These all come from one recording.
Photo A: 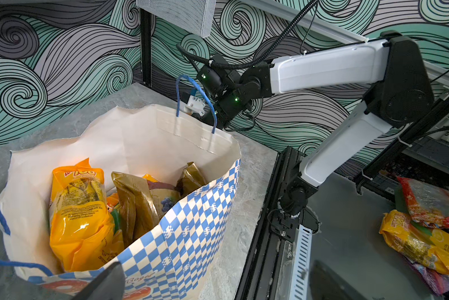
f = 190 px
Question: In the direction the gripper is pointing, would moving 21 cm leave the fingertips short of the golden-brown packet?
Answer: yes

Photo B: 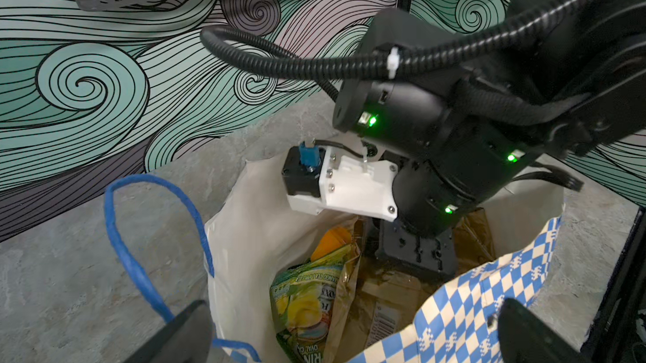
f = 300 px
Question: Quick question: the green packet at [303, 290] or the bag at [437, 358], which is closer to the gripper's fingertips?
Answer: the bag

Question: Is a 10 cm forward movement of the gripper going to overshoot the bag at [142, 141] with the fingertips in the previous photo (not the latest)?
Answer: no

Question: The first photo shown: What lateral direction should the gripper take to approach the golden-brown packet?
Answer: left

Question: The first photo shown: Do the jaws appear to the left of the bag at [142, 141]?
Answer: no

